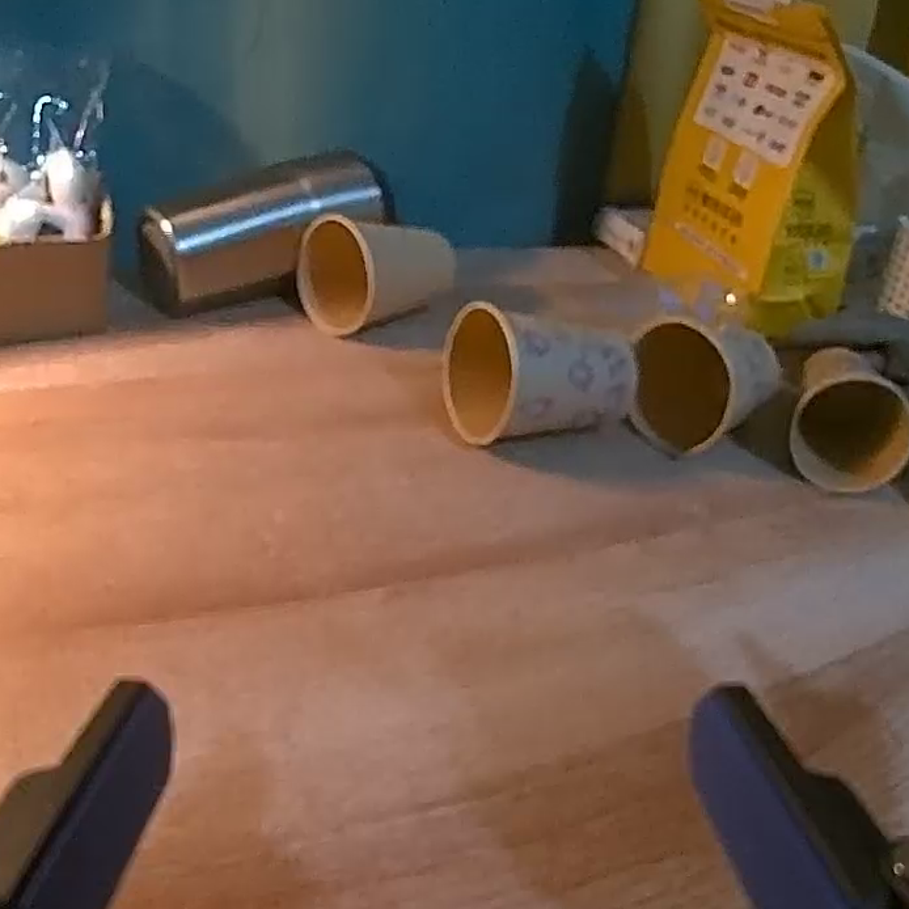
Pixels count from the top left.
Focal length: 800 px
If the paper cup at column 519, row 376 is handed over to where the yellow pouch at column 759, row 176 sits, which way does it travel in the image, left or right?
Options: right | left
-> right
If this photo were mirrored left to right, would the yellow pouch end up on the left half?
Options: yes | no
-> yes
